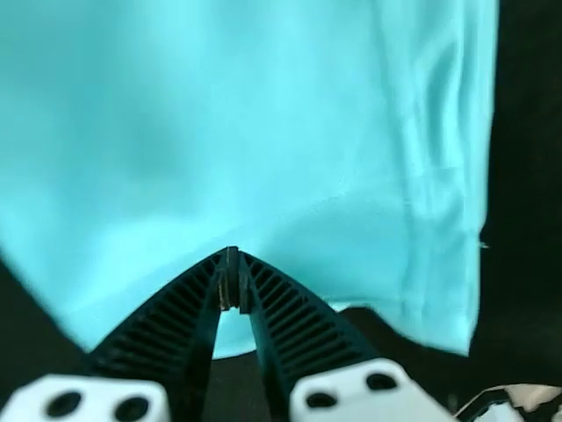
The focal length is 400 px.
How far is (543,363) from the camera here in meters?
0.206

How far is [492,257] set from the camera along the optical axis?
0.596 feet

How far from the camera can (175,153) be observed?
6.41 inches

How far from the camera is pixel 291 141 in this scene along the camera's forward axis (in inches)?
6.30

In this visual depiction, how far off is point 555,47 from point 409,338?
0.461ft

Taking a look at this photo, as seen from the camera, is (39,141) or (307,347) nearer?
(307,347)

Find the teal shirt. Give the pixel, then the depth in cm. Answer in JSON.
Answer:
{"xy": [263, 132], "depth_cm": 15.9}

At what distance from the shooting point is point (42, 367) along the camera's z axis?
0.694 ft

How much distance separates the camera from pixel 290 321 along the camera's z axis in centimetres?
9.8

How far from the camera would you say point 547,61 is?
0.148 m

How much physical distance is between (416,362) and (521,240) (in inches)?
3.19

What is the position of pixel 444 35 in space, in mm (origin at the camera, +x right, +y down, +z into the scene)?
(60, -64, 146)

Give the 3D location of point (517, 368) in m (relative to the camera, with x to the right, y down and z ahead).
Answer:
(0.124, 0.082, 0.208)

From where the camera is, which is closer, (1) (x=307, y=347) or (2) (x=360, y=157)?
(1) (x=307, y=347)

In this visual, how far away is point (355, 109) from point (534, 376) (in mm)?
174

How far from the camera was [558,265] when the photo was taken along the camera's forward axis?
18.2 centimetres

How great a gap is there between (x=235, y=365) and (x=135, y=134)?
0.429 feet
